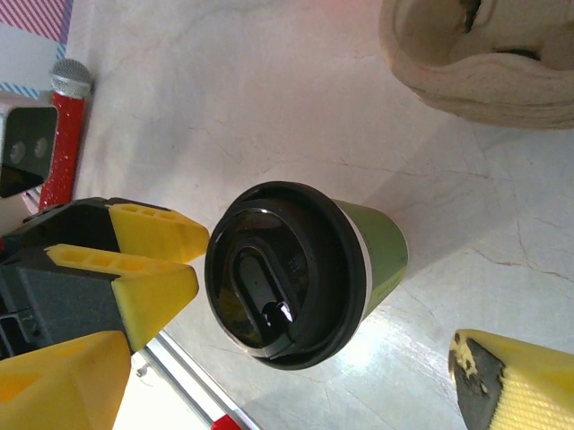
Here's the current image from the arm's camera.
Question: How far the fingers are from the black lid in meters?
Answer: 0.062

